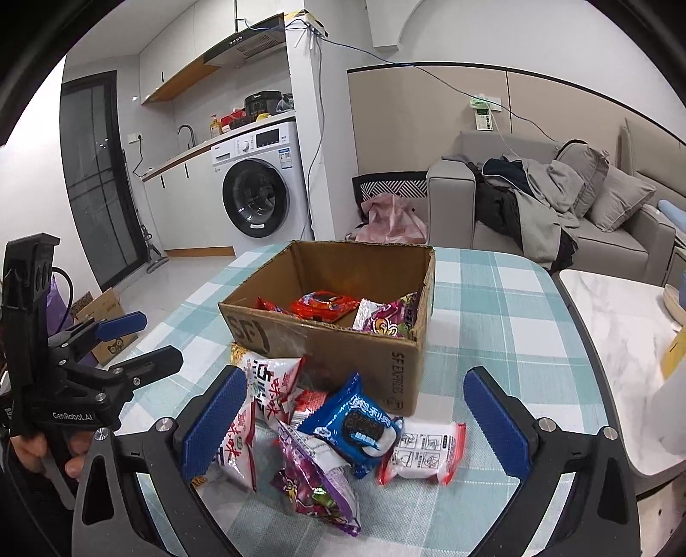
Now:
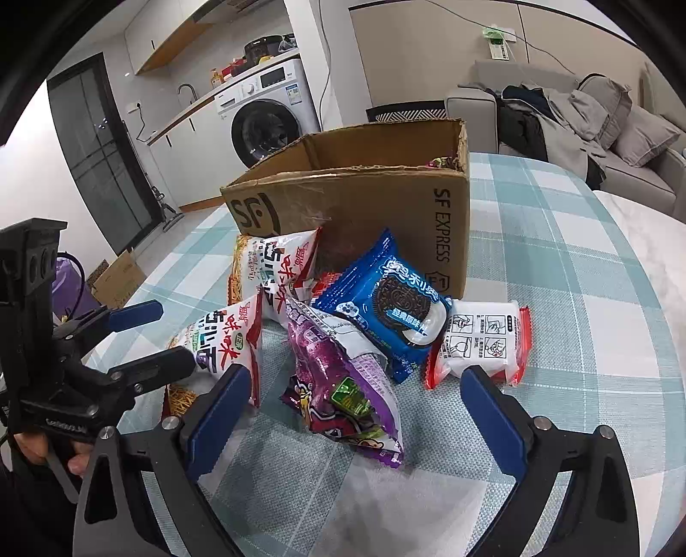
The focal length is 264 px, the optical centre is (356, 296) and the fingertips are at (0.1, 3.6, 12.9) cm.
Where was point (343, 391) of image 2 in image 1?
[319, 493]
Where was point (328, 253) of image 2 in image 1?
[308, 372]
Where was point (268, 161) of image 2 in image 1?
[259, 272]
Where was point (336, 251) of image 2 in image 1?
[315, 372]
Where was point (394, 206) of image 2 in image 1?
[361, 357]
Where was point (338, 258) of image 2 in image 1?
[316, 377]
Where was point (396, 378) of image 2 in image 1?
[357, 475]
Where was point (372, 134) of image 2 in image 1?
[352, 253]
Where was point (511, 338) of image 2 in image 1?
[444, 453]
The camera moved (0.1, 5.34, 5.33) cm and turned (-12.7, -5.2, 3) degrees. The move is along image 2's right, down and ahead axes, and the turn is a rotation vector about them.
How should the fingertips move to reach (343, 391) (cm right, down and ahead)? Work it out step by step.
Same point in image 1: (319, 493)
Lens distortion: too large to triangulate
Depth ≈ 10.0 cm
Right of the camera ≈ -0.5 cm
Down from the camera ≈ 3.8 cm
Offset = (right, down, depth) - fingertips = (-0.5, 3.8, 10.0) - (0.1, 3.6, 12.9) = (-0.6, 0.2, -2.9) cm
Is that point where the fingertips would close? maybe
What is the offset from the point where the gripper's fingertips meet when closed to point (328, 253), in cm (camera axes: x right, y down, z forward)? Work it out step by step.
Same point in image 1: (308, 372)
Lens distortion: too large to triangulate
Depth ≈ 19.8 cm
Right of the camera = (x - centre x) * depth / focal length = (328 - 356) * 19.8 / 264 = -2.1 cm
Down from the camera = (y - centre y) * depth / focal length = (253 - 296) * 19.8 / 264 = -3.2 cm
Offset = (right, down, depth) - fingertips = (-2.1, -3.2, 19.8) - (0.1, 3.6, 12.9) = (-2.2, -6.8, 6.9) cm
Is that point where the fingertips would close? no
